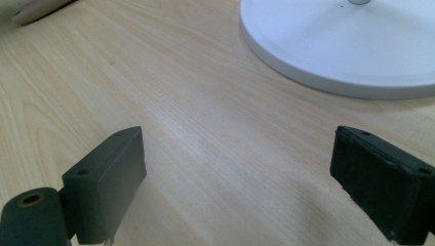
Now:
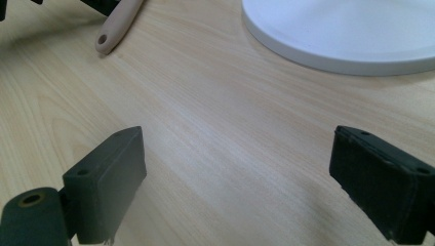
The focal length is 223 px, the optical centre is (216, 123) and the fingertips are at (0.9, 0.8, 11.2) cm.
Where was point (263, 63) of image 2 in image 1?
[259, 78]
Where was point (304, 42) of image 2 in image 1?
[302, 60]
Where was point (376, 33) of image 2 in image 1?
[376, 55]
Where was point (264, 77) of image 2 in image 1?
[260, 94]
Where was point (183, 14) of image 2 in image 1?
[178, 21]
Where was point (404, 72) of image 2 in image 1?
[404, 97]
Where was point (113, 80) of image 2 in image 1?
[103, 89]
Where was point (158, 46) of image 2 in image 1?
[151, 54]
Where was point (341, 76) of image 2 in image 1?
[339, 97]
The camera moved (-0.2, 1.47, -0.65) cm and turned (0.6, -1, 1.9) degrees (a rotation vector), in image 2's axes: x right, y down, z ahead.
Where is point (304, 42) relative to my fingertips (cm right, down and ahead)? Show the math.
Same point in image 1: (302, 60)
Lens distortion: small
Corrected for the turn = (302, 60) rotated by (-0.6, 1, -1.9) degrees = (304, 59)
Shift in y = 59 - 42 = 17 px
Pixels from centre = 59 - 123 = -64 px
Depth = (focal length * move down - pixels from centre * move ahead) / shift = (223 * 1.47 - (-64) * (-0.65)) / 17 = (327.81 - 41.6) / 17 = 286.21 / 17 = 16.8 cm
Right of the camera = (x - centre x) * depth / focal length = (304 - 216) * 16.8 / 223 = 6.6 cm
Down from the camera = (y - centre y) * depth / focal length = (42 - 123) * 16.8 / 223 = -6.1 cm
From the fingertips = (right, down, depth) - fingertips = (6.6, -6.1, 16.8) - (0.9, 0.8, 11.2) = (5.7, -6.9, 5.6) cm
Between the fingers? no
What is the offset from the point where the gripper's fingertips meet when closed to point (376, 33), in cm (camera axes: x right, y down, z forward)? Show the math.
Same point in image 1: (376, 55)
Lens distortion: small
Corrected for the turn = (376, 55) rotated by (-0.6, 1, -1.9) degrees = (379, 51)
Shift in y = 51 - 33 = 18 px
Pixels from centre = 51 - 123 = -72 px
Depth = (focal length * move down - pixels from centre * move ahead) / shift = (223 * 1.47 - (-72) * (-0.65)) / 18 = (327.81 - 46.8) / 18 = 281.01 / 18 = 15.6 cm
Right of the camera = (x - centre x) * depth / focal length = (376 - 216) * 15.6 / 223 = 11.2 cm
Down from the camera = (y - centre y) * depth / focal length = (33 - 123) * 15.6 / 223 = -6.3 cm
From the fingertips = (right, down, depth) - fingertips = (11.2, -6.3, 15.6) - (0.9, 0.8, 11.2) = (10.3, -7.1, 4.4) cm
Between the fingers? no
